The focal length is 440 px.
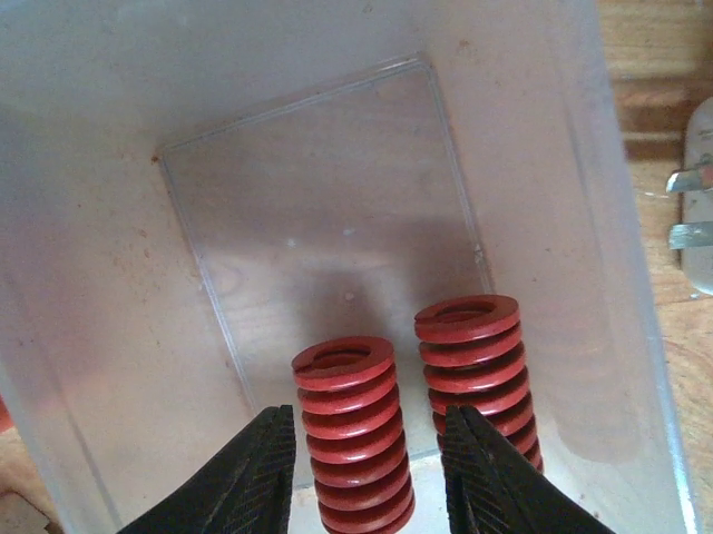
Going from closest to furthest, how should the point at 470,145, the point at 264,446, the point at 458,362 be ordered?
the point at 264,446 → the point at 458,362 → the point at 470,145

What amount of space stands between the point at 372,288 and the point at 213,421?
2.87 inches

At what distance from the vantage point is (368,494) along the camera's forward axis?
0.383 feet

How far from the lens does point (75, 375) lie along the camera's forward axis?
149 mm

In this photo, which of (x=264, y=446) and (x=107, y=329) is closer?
(x=264, y=446)

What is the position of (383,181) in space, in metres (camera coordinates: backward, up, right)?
(-0.135, 0.028, 0.006)

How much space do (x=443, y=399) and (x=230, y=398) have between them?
0.246 ft

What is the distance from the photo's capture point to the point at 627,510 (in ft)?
0.50

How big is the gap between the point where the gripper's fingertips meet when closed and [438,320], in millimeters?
40

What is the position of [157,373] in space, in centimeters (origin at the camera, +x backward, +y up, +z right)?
(-14.8, -3.5, -7.1)

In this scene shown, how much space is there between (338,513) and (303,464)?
0.04m

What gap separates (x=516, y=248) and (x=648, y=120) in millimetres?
55

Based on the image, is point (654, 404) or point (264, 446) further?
point (654, 404)

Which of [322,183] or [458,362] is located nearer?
[458,362]

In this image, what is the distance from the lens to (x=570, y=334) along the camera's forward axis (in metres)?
0.14

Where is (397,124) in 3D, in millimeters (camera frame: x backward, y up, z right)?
(-132, 45, 10)

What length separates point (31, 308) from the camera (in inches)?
5.72

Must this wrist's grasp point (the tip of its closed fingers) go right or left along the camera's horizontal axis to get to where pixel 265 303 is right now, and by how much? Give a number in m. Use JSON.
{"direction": "left", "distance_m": 0.033}

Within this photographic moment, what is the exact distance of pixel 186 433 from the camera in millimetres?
152

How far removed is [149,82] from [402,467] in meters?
0.14

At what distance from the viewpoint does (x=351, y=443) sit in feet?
0.38

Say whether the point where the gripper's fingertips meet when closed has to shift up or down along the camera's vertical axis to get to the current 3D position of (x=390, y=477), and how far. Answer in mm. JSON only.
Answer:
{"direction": "down", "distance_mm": 23}

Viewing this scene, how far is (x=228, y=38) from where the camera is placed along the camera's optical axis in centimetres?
13.0

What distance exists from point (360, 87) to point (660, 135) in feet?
0.30

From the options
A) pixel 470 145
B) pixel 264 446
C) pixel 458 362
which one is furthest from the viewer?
pixel 470 145

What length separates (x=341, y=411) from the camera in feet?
0.37

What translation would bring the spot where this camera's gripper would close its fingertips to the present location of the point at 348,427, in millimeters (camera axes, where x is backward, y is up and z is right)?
(-18, -7, -5)
